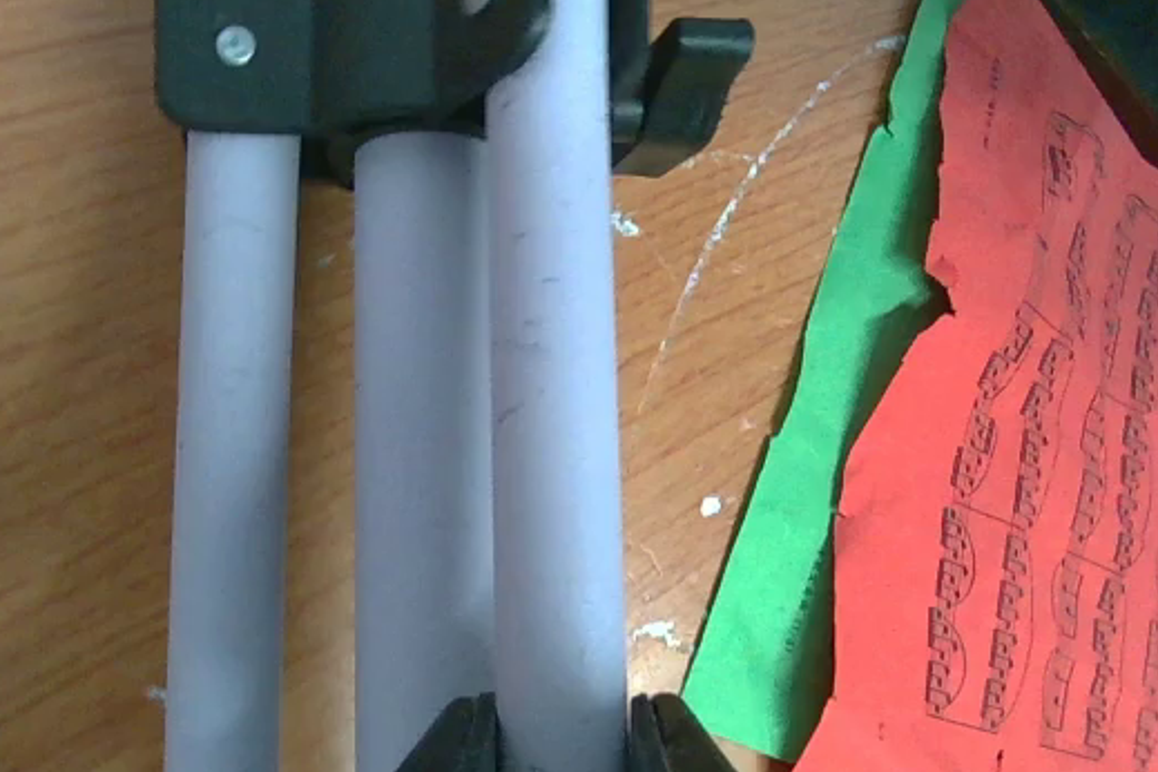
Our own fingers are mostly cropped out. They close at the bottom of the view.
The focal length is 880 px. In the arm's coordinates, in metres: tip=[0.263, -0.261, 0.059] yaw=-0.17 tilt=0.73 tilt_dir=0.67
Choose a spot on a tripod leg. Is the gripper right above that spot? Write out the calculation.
Tripod leg: at (239, 228)
Spot straight below the gripper: (565, 750)
Error right in the image ~ -0.032 m
Error up in the image ~ 0.060 m
Image right, in the arm's axes = (cos(yaw), sin(yaw)) = (cos(-0.17), sin(-0.17)) = (0.986, -0.169)
Image up, in the arm's axes = (-sin(yaw), cos(yaw)) = (0.169, 0.986)
Move = error right * image right + error up * image up = -0.032 * (0.986, -0.169) + 0.060 * (0.169, 0.986) = (-0.021, 0.065) m
New position = tip + move = (0.263, -0.261) + (-0.021, 0.065) = (0.242, -0.196) m
Length of the move = sqrt((-0.021)**2 + 0.065**2) = 0.068 m
Lined up (within 0.02 m)? 0.068 >= 0.02, so no
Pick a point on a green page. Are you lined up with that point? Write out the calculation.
Green page: at (761, 674)
Spot straight below the gripper: (565, 750)
Error right in the image ~ 0.073 m
Error up in the image ~ -0.007 m (measured in the arm's xy plane; from this camera angle, the point appears above the landing spot)
Image right, in the arm's axes = (cos(yaw), sin(yaw)) = (cos(-0.17), sin(-0.17)) = (0.986, -0.169)
Image up, in the arm's axes = (-sin(yaw), cos(yaw)) = (0.169, 0.986)
Move = error right * image right + error up * image up = 0.073 * (0.986, -0.169) + (-0.007) * (0.169, 0.986) = (0.071, -0.019) m
New position = tip + move = (0.263, -0.261) + (0.071, -0.019) = (0.334, -0.280) m
Length of the move = sqrt(0.071**2 + (-0.019)**2) = 0.073 m
Lined up (within 0.02 m)? 0.073 >= 0.02, so no
